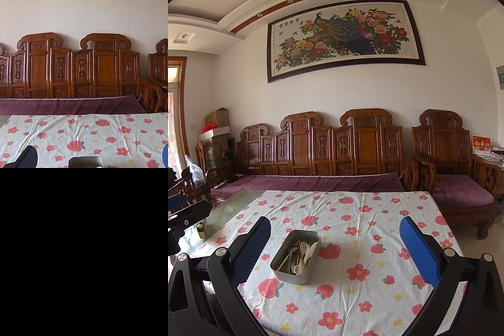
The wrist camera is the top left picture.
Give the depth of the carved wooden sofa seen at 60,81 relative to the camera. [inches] About 62.6 inches.
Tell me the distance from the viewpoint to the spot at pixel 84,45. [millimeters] About 1569 millimeters.
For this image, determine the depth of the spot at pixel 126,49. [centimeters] About 154.6 centimeters.
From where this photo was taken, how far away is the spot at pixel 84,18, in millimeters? About 1543 millimeters.
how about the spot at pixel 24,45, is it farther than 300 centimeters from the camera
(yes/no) No.
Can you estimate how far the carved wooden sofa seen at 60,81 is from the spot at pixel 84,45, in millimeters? About 446 millimeters.
